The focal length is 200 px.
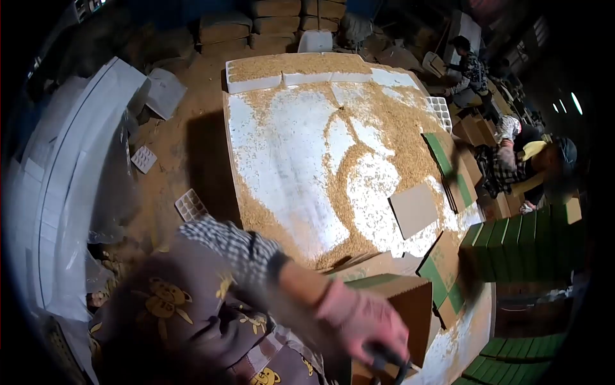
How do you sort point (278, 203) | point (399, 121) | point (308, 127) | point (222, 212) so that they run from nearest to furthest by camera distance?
point (278, 203) < point (308, 127) < point (399, 121) < point (222, 212)

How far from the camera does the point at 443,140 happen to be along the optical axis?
0.860 metres

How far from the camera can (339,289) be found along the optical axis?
22.0 centimetres

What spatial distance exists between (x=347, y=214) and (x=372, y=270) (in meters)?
0.229

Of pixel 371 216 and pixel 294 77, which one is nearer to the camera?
pixel 371 216

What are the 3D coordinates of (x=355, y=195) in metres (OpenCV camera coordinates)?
(0.190, 0.010, 0.696)

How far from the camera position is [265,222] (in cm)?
59.9

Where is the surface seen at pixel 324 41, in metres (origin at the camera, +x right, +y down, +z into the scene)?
(0.213, -1.500, 1.530)

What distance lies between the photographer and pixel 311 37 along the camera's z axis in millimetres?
1458

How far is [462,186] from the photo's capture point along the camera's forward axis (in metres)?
0.795

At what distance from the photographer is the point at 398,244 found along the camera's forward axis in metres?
0.662

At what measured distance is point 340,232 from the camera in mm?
646

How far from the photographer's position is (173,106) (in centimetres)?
137.1

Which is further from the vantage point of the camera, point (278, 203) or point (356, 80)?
point (356, 80)

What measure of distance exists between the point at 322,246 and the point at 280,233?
0.464 ft

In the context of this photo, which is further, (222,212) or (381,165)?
(222,212)

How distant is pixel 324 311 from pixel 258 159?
1.854ft

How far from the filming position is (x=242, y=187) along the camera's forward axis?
0.627m

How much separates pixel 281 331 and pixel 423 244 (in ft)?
2.300

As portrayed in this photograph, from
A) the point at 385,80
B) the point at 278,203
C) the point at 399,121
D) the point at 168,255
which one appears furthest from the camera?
the point at 385,80

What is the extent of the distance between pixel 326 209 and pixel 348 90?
606 millimetres

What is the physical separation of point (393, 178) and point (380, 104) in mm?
395

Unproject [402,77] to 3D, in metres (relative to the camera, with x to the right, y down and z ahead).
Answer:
(0.650, -0.756, 1.004)
